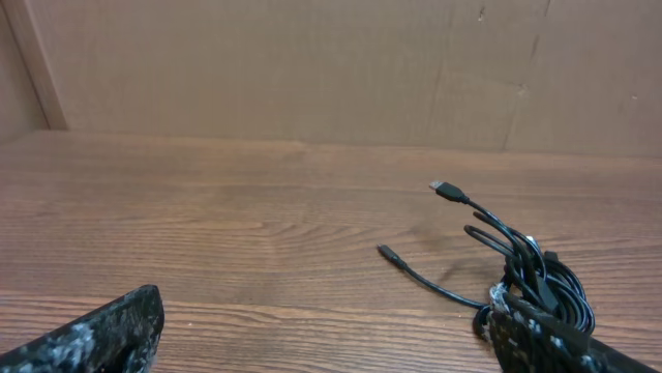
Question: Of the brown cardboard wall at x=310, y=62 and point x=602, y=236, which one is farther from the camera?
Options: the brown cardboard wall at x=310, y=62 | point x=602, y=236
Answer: the brown cardboard wall at x=310, y=62

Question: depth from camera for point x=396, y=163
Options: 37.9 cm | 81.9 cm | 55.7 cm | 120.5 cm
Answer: 55.7 cm

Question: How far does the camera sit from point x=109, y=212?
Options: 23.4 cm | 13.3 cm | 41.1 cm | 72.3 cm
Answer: 41.1 cm

